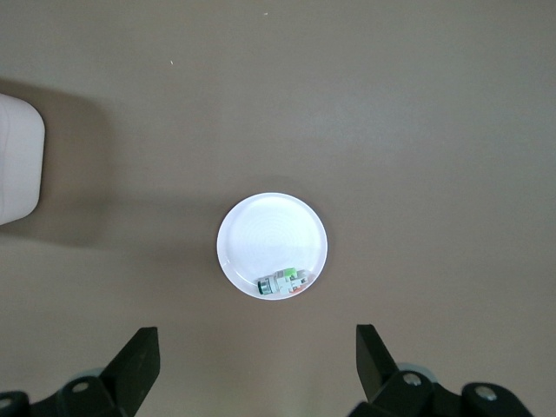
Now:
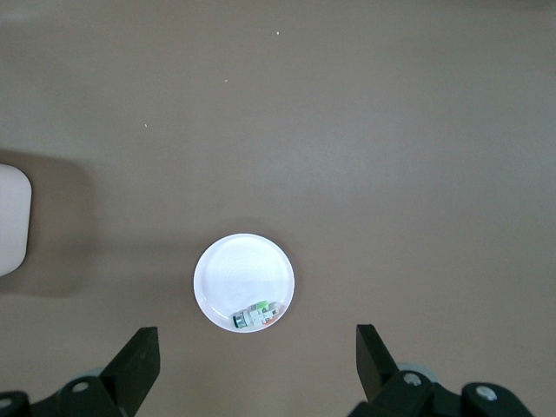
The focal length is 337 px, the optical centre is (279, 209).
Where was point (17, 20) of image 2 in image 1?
out of view
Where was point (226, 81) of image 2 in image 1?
[266, 14]
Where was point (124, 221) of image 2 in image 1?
[144, 170]
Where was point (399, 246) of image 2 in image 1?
[446, 219]
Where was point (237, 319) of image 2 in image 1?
[262, 285]
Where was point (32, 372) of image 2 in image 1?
[47, 321]
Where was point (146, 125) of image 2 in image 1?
[172, 62]
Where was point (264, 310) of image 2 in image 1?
[292, 278]
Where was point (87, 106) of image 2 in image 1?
[106, 36]
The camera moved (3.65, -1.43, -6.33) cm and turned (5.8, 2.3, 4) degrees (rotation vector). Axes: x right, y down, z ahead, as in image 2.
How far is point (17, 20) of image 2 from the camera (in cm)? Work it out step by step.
Match in image 1: out of view, so can't triangulate
Depth ≈ 59.3 cm
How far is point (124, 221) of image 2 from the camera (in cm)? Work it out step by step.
Match in image 1: (144, 170)
Lens distortion: small
Corrected for the turn = (144, 170) rotated by (-5.8, -2.3, -4) degrees = (128, 214)
Disparity in y = 214 − 221 = -7 px, too small to triangulate
Depth ≈ 61.8 cm
